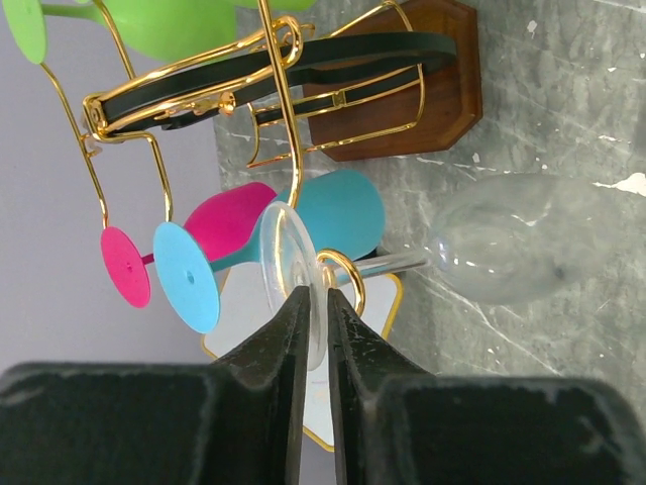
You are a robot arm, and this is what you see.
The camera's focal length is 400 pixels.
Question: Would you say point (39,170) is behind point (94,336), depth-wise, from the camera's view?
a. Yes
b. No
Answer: b

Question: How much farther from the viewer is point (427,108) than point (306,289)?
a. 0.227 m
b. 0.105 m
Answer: a

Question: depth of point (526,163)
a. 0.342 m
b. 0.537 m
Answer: a

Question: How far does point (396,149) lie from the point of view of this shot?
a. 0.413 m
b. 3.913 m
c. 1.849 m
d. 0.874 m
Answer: a

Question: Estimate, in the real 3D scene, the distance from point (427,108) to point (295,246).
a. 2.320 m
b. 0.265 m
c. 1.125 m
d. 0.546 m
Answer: b

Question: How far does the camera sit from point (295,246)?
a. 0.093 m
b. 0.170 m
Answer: b

